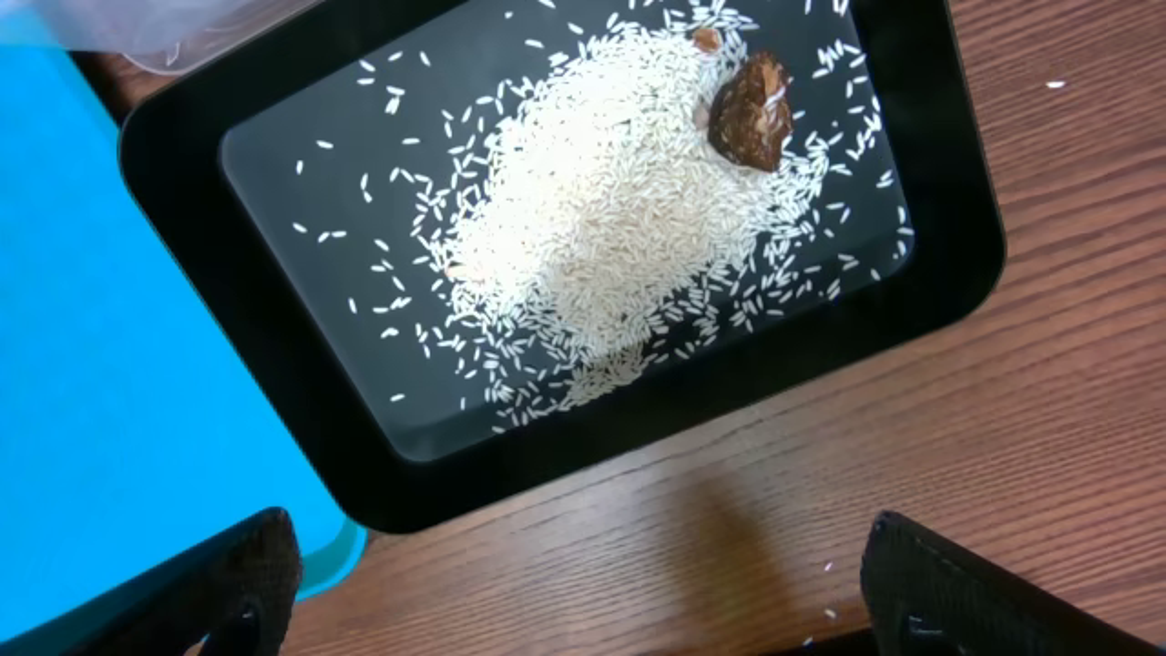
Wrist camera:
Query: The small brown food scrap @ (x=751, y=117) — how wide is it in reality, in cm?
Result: 2.8 centimeters
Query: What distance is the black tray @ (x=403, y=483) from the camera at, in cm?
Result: 27.0 centimeters
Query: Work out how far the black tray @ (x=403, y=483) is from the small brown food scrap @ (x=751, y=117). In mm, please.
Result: 212 millimeters
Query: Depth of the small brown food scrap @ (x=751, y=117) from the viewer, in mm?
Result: 204 millimeters
